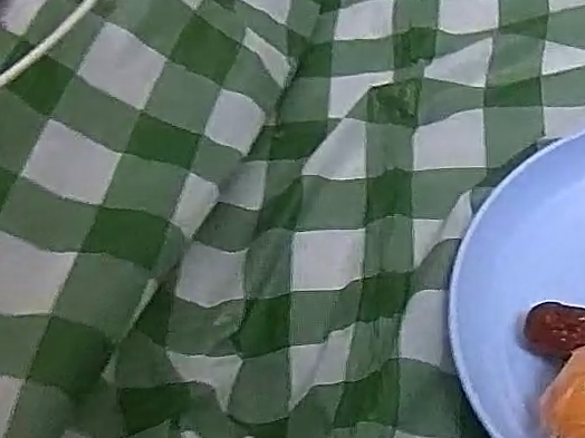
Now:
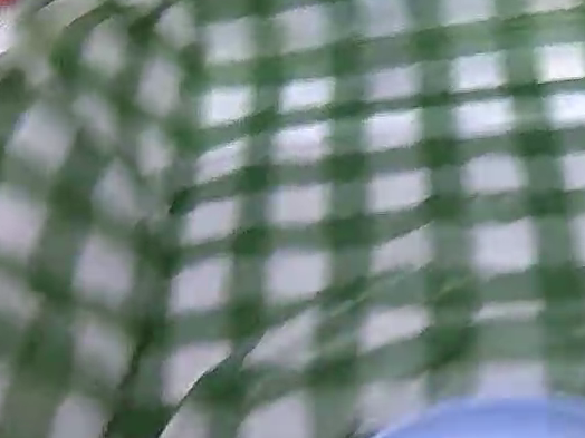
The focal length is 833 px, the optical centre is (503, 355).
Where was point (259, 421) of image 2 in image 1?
[434, 133]
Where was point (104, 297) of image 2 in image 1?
[269, 8]
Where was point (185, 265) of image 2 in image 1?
[347, 4]
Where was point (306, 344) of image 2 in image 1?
[481, 69]
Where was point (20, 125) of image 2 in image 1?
out of view
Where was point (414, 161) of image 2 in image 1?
out of view
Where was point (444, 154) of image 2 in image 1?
out of view
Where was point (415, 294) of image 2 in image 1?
out of view
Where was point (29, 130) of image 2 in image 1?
out of view
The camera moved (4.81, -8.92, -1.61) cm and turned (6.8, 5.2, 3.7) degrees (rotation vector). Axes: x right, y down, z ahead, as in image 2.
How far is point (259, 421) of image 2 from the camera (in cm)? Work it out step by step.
Match in image 1: (434, 133)
Lens distortion: too large to triangulate
Depth by eye ≈ 40.4 cm
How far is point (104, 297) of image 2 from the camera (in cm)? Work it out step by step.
Match in image 1: (269, 8)
Lens distortion: too large to triangulate
Depth by eye ≈ 41.5 cm
